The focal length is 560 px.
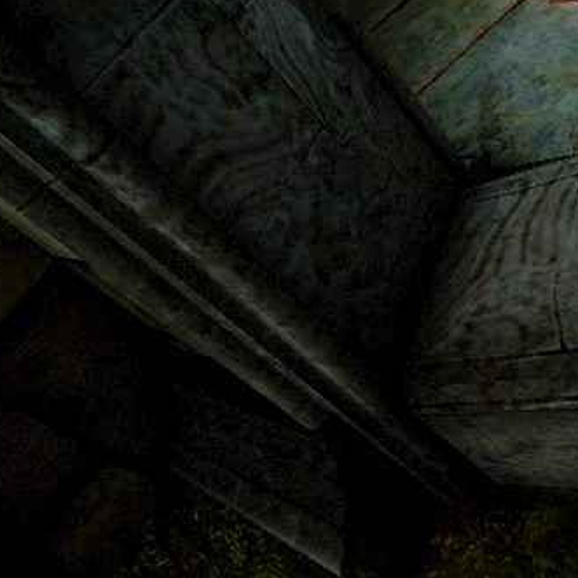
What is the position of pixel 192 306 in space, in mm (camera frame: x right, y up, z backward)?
(-180, -25, -1183)

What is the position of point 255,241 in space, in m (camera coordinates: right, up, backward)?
(-0.06, 0.10, -1.09)

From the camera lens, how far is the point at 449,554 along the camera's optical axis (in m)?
1.56

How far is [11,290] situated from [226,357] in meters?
0.88

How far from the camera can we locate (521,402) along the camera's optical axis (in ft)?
3.69

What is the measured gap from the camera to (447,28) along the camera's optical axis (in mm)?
2759

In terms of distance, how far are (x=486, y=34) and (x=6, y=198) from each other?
2300 mm

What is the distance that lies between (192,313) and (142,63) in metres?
0.49

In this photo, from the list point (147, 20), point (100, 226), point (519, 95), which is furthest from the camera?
point (519, 95)

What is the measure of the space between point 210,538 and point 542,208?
1500 millimetres

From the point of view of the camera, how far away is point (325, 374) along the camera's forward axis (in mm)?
1225

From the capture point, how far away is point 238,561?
192 centimetres

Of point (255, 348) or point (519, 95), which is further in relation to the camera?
point (519, 95)

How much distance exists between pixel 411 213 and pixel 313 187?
338 millimetres

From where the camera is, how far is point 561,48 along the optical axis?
6.61ft

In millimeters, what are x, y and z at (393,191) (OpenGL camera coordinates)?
(264, 249, -1354)

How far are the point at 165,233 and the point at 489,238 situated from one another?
2.71 ft

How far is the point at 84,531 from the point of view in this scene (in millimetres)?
2057

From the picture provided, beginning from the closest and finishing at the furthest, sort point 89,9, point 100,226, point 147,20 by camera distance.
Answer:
point 89,9 < point 147,20 < point 100,226

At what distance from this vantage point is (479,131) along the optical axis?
2.09 metres

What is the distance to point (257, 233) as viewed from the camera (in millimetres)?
1091

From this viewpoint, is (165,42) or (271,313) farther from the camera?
(271,313)

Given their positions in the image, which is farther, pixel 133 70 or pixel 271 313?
pixel 271 313
